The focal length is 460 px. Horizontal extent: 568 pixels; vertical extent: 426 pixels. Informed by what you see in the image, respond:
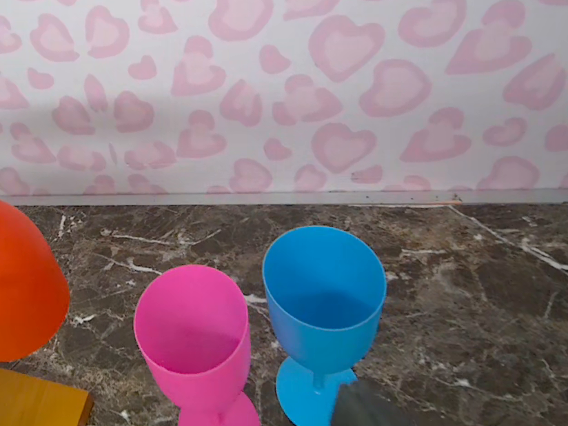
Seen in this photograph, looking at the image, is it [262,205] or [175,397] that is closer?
[175,397]

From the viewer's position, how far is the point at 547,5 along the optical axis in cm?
51.8

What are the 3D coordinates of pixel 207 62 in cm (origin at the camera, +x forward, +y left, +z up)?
(53.6, 9.0, 16.7)

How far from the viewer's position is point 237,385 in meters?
0.351

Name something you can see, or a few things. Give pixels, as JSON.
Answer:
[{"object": "blue glass", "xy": [323, 289]}, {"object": "pink glass", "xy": [190, 339]}]

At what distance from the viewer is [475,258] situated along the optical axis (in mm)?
588

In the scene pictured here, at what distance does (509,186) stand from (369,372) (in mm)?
308

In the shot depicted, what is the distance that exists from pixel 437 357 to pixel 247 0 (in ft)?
1.222

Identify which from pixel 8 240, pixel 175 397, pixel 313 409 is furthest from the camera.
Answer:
pixel 313 409

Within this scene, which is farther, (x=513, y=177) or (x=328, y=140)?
(x=513, y=177)

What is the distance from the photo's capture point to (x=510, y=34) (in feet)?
1.759

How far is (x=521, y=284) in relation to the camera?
1.872 feet

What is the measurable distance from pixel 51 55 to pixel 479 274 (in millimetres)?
532

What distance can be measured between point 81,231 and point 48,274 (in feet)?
1.061

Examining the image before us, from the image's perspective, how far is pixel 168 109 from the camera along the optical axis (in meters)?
0.577

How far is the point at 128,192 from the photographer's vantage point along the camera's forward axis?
67.5 centimetres

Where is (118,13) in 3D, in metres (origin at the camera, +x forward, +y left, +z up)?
(0.484, 0.185, 0.214)

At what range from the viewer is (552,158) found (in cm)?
64.8
